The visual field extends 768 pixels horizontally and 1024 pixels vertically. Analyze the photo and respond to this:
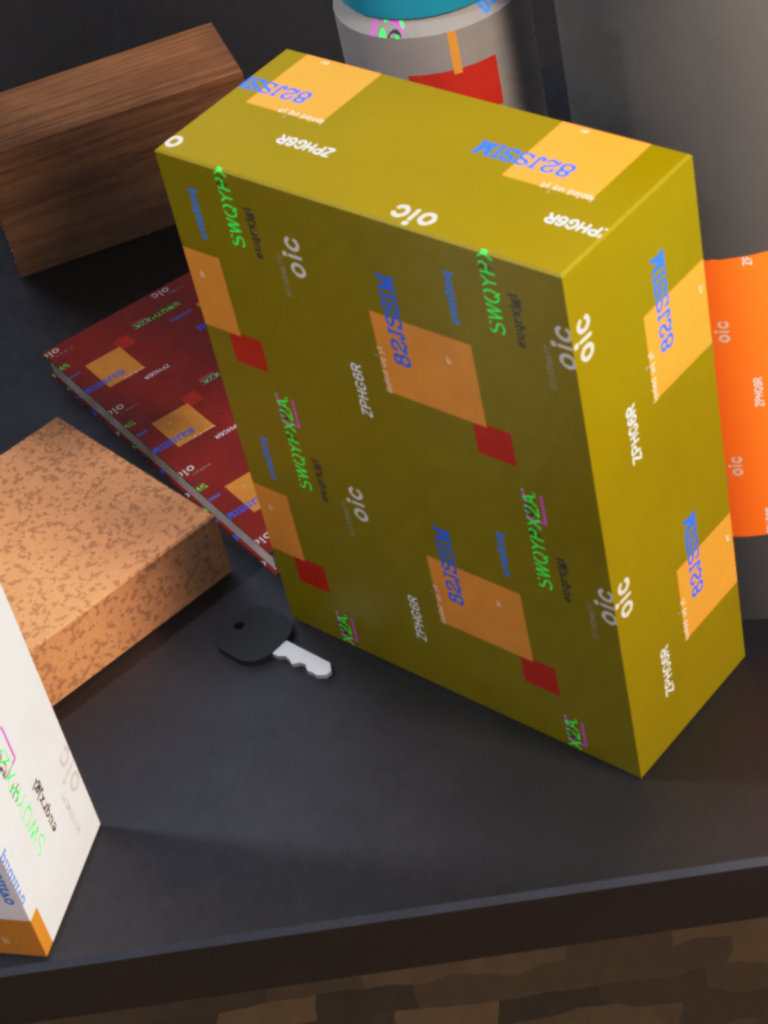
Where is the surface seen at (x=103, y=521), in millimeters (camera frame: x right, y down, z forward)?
(-106, 4, 818)

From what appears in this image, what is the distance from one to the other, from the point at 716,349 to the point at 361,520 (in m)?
0.132

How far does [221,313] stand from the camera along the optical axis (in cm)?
70.3

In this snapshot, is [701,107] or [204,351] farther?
[204,351]

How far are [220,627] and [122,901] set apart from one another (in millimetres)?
127

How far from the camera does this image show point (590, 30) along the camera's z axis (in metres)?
0.625

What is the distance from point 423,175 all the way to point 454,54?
27.1 cm

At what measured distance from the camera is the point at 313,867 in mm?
713

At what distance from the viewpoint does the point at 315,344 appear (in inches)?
26.72

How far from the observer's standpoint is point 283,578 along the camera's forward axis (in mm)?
788

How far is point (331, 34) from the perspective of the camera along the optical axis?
4.672 ft

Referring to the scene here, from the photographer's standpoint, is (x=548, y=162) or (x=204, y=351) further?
(x=204, y=351)

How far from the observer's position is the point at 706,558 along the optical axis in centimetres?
70.0

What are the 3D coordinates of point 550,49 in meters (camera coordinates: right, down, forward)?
(0.110, -0.306, 1.437)

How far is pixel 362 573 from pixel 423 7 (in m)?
0.257

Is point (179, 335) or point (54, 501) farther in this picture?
point (179, 335)

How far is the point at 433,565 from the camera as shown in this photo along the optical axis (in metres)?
0.715
